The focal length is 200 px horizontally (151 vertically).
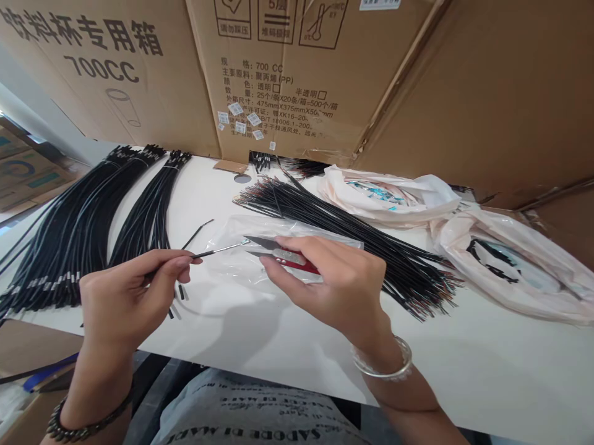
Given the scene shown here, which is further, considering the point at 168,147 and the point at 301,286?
the point at 168,147

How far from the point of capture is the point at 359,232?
467 mm

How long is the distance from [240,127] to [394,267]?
55.6cm

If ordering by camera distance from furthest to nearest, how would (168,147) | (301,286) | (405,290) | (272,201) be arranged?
1. (168,147)
2. (272,201)
3. (405,290)
4. (301,286)

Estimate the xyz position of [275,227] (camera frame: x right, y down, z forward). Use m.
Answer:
(-0.037, 0.012, 0.322)

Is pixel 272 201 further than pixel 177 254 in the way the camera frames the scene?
Yes

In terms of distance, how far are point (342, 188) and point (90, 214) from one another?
22.16 inches

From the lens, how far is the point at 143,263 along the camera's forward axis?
0.140 metres

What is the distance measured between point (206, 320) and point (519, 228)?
691 millimetres

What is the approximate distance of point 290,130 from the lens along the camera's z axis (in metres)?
0.468

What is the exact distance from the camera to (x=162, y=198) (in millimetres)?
453

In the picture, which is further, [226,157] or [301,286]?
[226,157]

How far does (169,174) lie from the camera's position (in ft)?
1.604

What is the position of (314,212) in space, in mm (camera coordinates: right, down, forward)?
(41, -31, 488)

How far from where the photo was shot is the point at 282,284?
16.0 cm

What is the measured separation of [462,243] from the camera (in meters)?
0.481

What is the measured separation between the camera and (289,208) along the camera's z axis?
47.9 cm

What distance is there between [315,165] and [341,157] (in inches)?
4.27

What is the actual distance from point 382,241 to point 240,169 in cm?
46.3

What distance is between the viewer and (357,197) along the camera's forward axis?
46.3cm

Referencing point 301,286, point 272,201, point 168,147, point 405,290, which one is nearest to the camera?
point 301,286

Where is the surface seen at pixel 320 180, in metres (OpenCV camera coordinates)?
(0.065, -0.165, 0.591)

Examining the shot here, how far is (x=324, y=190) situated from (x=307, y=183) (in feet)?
0.231
